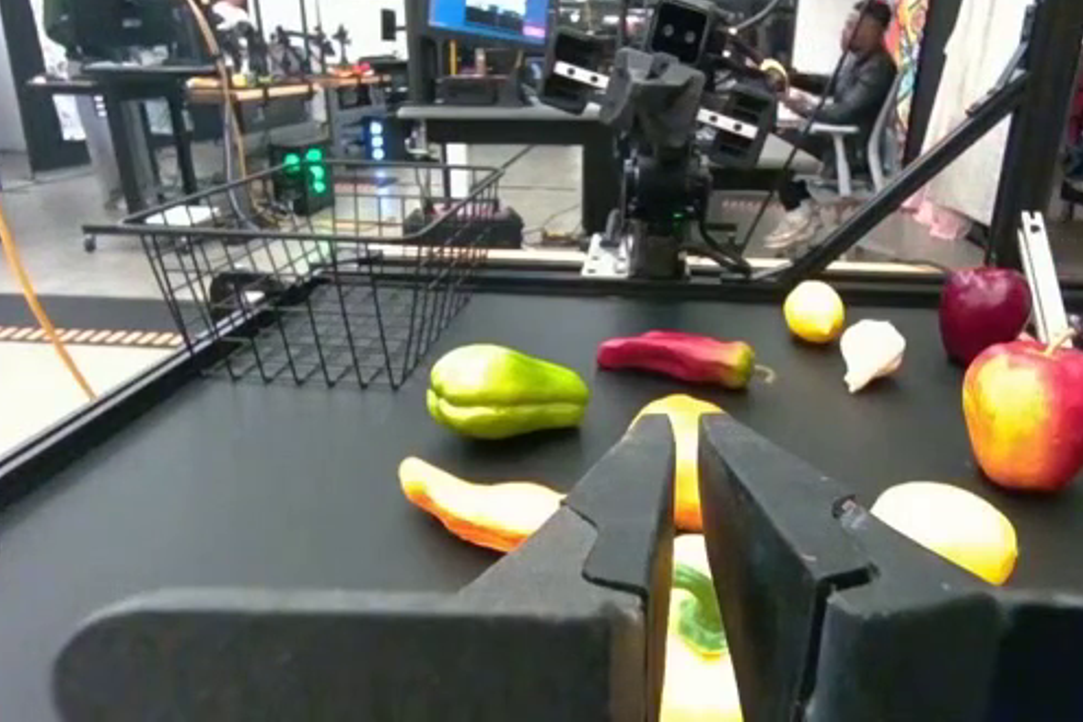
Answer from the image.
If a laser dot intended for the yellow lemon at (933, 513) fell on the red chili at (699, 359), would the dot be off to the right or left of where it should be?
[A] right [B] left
B
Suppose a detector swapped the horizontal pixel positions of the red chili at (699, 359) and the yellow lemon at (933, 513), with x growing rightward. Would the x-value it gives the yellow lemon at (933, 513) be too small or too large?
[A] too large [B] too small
B
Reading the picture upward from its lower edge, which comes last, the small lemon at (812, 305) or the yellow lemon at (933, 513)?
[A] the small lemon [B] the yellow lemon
A
